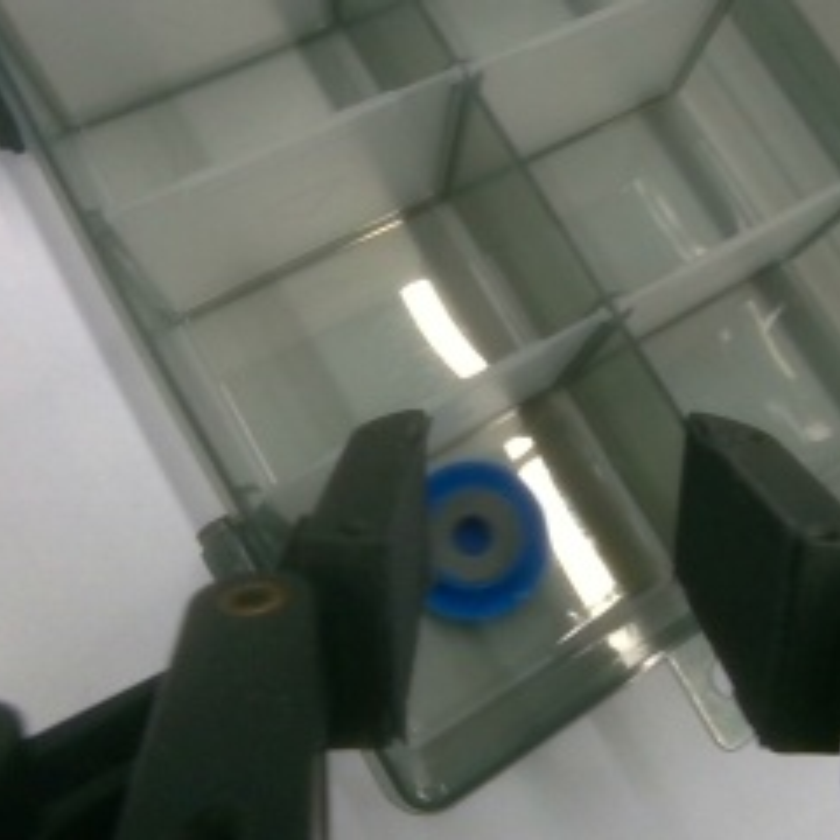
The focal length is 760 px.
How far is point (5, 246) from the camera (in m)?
0.15
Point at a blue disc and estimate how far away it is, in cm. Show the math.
Location: (484, 516)
Edges: (486, 463), (486, 617)
Span in the image = 617 − 463 = 154 px
Actual span ≈ 2.7 cm
Distance = focal length × actual span / span in the image = 760 × 2.7 / 154 = 13.3 cm
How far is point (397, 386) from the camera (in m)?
0.15
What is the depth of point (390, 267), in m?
0.16
